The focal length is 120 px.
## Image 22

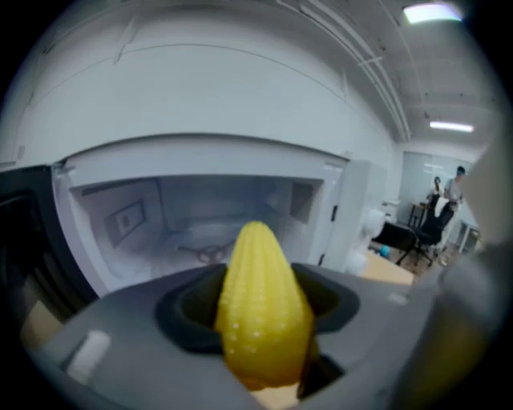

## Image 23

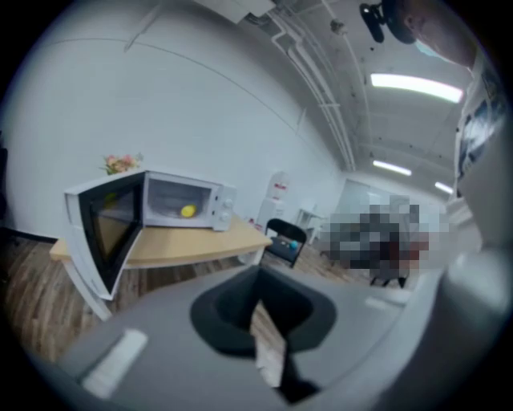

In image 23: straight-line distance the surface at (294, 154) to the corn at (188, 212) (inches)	84
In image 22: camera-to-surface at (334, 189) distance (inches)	5
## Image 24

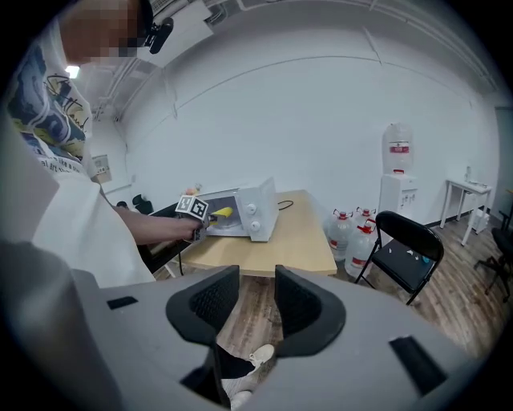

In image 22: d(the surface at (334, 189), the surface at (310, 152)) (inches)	2
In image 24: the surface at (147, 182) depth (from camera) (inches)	69
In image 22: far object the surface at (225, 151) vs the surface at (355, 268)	surface at (355, 268)
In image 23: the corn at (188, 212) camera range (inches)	20
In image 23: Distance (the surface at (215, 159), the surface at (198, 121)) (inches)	17
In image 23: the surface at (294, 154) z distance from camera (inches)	84
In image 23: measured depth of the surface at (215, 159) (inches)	50
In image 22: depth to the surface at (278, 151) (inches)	4
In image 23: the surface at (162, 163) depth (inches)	37
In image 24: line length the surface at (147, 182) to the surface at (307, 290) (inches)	106
